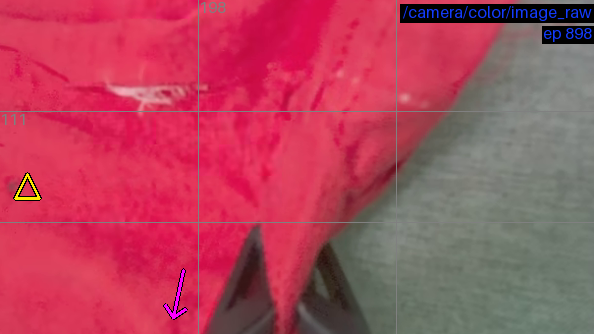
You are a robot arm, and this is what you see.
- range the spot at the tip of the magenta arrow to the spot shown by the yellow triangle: 5.7 centimetres
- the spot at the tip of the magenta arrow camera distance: 10.8 centimetres
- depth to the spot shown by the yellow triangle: 12.7 centimetres
